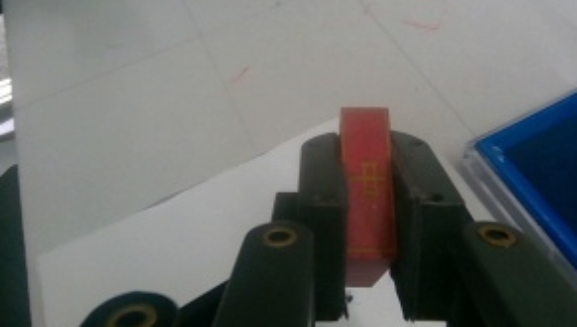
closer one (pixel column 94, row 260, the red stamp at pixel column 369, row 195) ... red stamp at pixel column 369, row 195
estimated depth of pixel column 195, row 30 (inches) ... 9.9
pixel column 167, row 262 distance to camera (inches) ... 7.1
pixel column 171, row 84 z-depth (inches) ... 9.2
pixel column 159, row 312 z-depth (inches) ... 2.4
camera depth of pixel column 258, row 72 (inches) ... 9.0
